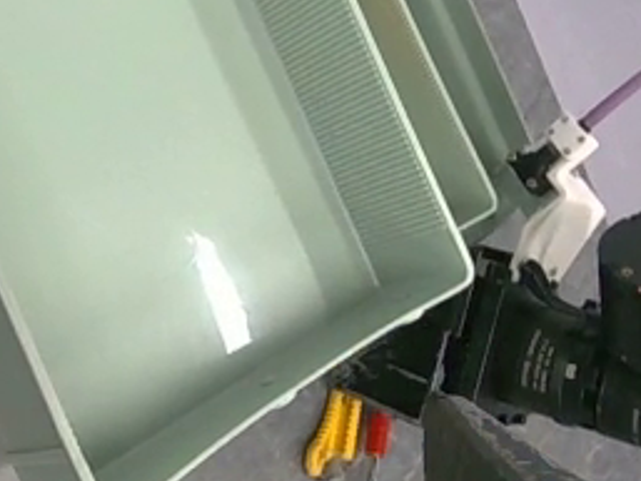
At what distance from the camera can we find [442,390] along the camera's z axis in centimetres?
53.0

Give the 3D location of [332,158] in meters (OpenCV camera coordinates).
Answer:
(0.004, -0.030, 0.369)

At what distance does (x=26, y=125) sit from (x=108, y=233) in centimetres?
4.1

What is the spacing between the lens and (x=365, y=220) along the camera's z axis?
1.213ft

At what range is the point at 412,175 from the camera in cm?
35.5

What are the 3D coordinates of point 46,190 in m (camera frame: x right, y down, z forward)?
(-0.083, -0.015, 0.289)

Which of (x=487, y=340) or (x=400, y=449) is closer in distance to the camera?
(x=487, y=340)

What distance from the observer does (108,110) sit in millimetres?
311

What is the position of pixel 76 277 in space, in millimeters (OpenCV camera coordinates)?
(-74, 11, 289)

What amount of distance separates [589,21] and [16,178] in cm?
68.4

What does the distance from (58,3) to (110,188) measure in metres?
0.062

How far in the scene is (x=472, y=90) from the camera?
2.067 ft

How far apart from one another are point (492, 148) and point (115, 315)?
38.0 centimetres

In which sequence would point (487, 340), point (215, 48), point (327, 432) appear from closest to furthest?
point (215, 48)
point (487, 340)
point (327, 432)

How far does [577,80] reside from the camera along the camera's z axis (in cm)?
88.2

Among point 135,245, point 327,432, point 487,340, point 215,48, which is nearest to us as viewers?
point 135,245

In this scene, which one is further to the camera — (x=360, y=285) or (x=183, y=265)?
(x=360, y=285)

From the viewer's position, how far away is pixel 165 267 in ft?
1.025

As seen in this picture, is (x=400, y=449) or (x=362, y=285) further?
(x=400, y=449)

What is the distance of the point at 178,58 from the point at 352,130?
69mm

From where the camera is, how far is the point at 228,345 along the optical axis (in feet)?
1.058

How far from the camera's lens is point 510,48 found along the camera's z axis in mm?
837

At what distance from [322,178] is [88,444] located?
0.460 ft
